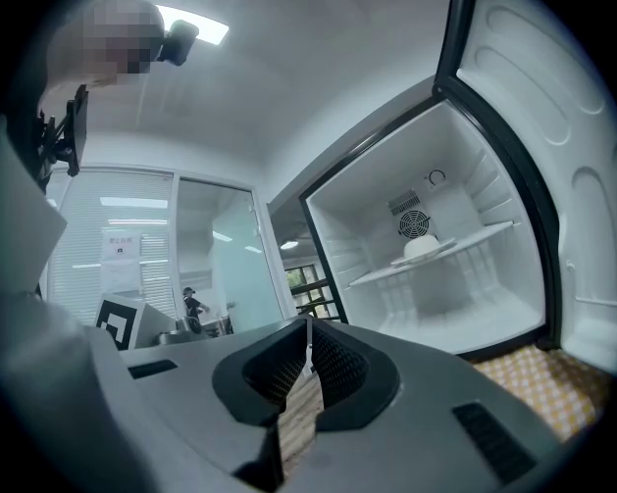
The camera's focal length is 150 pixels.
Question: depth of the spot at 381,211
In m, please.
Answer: Maybe 0.437m.

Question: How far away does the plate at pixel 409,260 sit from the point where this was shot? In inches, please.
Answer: It's roughly 10.4in from the lens.

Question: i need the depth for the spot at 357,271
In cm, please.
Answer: Somewhere near 39.3cm.

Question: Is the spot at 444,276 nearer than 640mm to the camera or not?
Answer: yes

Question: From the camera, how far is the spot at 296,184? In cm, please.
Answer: Roughly 172.2cm.

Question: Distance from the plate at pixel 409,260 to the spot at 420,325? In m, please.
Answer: Close to 0.190m.

